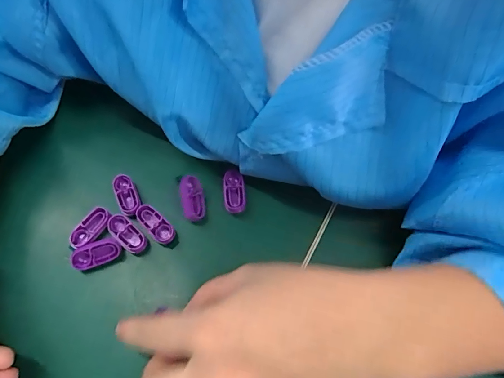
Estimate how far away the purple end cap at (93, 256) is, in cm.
25.6
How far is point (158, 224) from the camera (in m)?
0.26
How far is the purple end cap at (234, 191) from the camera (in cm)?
27.6
